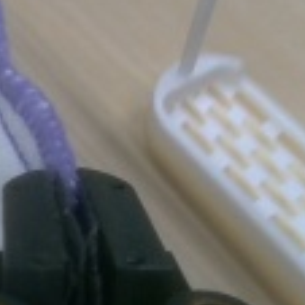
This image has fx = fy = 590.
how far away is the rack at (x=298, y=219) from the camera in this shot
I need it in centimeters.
29.3 centimeters
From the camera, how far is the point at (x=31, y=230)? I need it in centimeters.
8.2 centimeters
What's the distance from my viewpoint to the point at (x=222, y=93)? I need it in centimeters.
32.9 centimeters
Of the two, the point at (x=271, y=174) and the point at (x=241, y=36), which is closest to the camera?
the point at (x=271, y=174)
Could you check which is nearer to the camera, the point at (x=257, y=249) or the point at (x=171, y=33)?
the point at (x=257, y=249)
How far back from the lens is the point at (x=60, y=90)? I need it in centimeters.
32.5 centimeters
